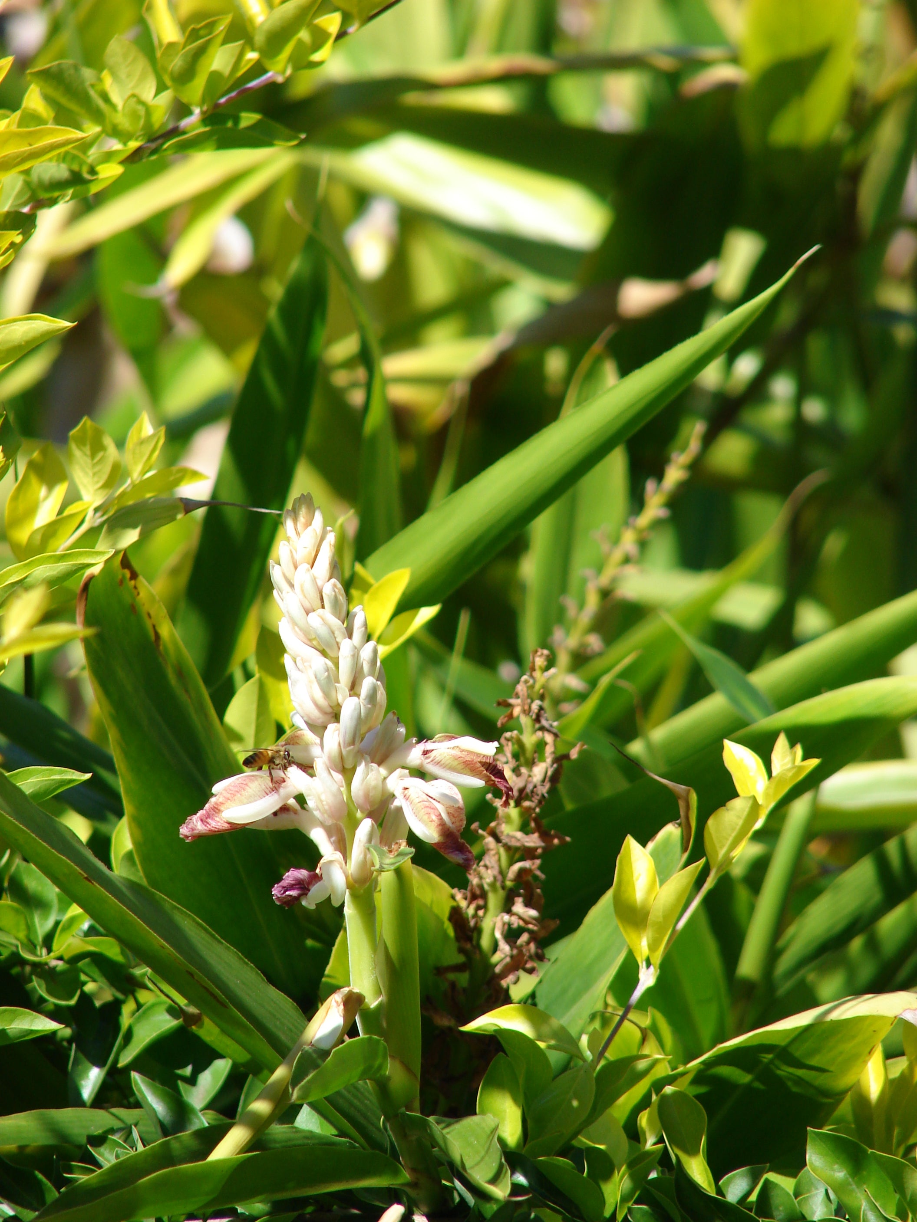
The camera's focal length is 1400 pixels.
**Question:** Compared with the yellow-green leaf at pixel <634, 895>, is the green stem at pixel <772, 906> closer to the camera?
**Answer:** no

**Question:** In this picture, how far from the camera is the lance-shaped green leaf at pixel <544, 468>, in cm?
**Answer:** around 41.2 centimeters

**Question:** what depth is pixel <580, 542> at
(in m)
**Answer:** around 0.637 meters

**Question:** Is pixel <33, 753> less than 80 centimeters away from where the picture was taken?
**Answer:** yes

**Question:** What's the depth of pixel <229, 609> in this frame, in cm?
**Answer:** around 47.5 centimeters

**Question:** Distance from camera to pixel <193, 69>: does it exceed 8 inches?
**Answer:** yes

